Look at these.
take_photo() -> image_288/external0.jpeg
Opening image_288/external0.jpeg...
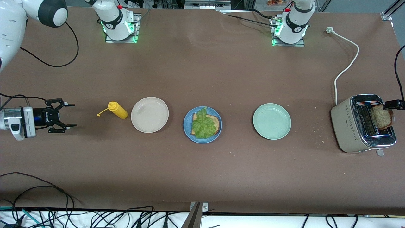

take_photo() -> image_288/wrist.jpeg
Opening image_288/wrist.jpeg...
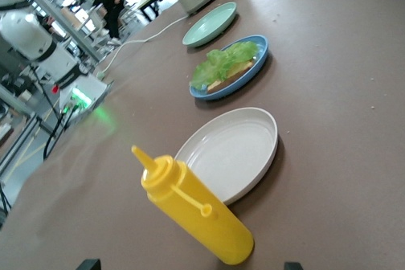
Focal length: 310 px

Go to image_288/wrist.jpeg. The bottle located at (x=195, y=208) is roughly 0.045 meters across.
